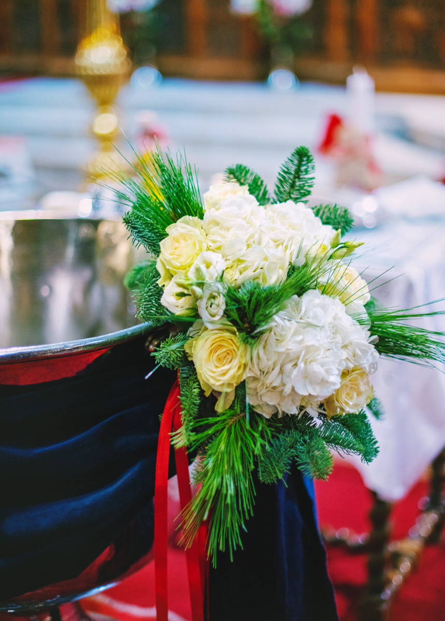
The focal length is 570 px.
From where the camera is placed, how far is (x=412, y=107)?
5250 mm

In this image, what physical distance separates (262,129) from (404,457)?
434 cm

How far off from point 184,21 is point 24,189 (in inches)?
211

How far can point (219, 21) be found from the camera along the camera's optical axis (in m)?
6.19

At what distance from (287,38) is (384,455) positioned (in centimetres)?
575

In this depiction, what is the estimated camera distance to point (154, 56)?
641 centimetres

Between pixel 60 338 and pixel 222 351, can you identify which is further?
pixel 60 338

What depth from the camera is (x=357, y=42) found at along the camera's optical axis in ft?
19.5

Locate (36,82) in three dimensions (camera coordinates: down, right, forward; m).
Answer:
(-2.64, -2.15, 6.59)

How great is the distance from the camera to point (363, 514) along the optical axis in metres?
1.76

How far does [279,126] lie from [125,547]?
189 inches

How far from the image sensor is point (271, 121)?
203 inches

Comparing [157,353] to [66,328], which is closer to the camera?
[157,353]

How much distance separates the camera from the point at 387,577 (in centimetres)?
126

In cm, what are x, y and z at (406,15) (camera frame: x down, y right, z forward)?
(-299, 187, 577)

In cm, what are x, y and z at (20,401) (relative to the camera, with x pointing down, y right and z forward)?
(10, -21, 60)

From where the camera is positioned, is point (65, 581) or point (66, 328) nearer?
point (65, 581)

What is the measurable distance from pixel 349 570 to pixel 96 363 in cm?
119

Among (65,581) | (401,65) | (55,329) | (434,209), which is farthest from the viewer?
(401,65)

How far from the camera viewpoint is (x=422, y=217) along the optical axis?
4.40ft

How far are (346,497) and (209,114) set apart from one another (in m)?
4.40

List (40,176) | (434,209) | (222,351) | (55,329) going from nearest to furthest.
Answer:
(222,351) < (55,329) < (434,209) < (40,176)

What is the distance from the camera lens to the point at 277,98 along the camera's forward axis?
17.6 ft
